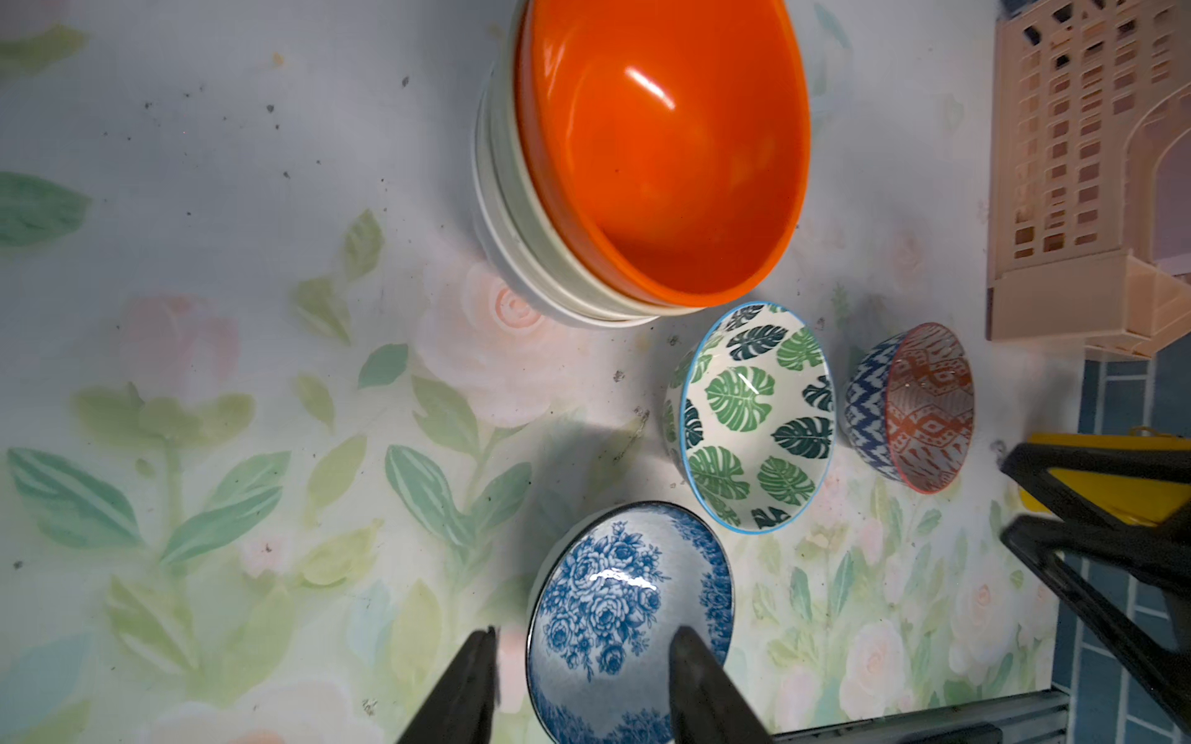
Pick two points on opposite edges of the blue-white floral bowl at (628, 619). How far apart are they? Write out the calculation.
True size ~ 11.1 cm
Opposite edges: (528, 622), (734, 622)
Apparent size = 734 - 528 = 206 px
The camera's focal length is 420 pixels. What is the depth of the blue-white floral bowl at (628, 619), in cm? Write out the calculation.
Distance = focal length * true size / apparent size = 420 * 11.1 / 206 = 22.6 cm
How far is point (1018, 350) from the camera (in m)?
0.483
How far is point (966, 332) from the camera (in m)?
0.432
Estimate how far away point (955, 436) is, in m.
0.335
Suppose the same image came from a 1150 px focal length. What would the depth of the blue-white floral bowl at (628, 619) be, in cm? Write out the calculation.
Distance = focal length * true size / apparent size = 1150 * 11.1 / 206 = 62.0 cm
